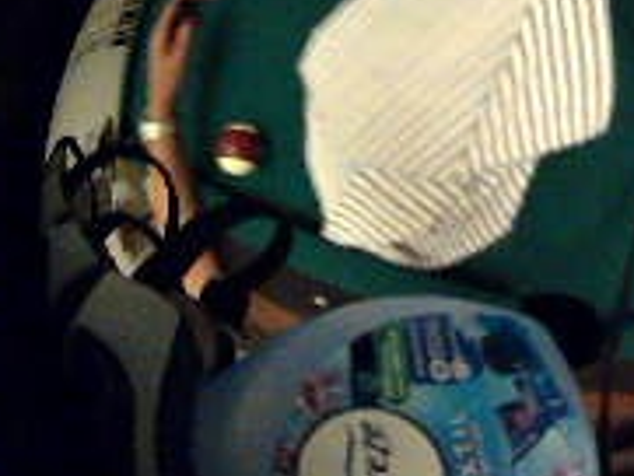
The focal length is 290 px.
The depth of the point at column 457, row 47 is 6.8 inches.
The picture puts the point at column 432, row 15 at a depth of 6.9 inches.
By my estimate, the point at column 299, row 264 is 14.6 inches from the camera.
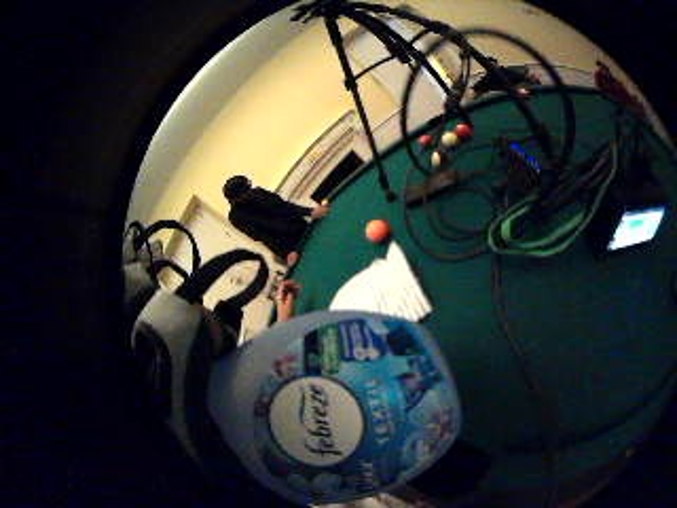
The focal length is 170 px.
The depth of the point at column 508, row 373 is 5.5 inches.
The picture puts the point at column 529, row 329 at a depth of 6.0 inches.
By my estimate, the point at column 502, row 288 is 7.9 inches from the camera.
